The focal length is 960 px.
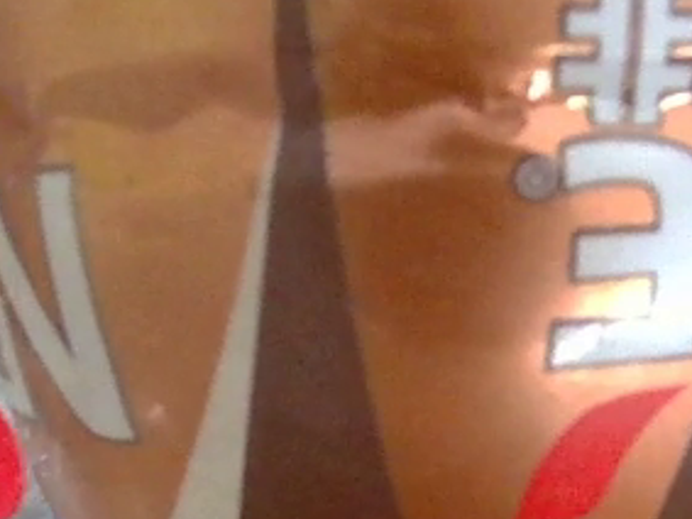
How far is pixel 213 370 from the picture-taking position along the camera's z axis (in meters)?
0.05

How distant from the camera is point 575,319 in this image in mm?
42

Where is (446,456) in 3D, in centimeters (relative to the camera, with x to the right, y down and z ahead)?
(0.5, 0.9, 4.3)

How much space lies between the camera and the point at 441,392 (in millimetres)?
43

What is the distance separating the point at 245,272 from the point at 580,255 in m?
0.01

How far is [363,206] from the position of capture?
0.04 meters

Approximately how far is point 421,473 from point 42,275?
22 millimetres

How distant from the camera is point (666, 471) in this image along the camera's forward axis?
4.4cm

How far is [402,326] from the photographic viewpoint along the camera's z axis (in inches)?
1.68

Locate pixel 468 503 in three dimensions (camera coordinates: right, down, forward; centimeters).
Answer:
(0.6, 1.1, 4.3)

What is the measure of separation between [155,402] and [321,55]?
0.02 metres

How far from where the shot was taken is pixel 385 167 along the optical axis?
42 millimetres

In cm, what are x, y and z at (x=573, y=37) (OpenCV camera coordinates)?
(1.0, -0.9, 4.1)

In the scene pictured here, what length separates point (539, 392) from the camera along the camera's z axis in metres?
0.04

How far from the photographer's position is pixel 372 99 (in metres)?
0.04

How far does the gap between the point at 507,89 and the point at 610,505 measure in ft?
0.06
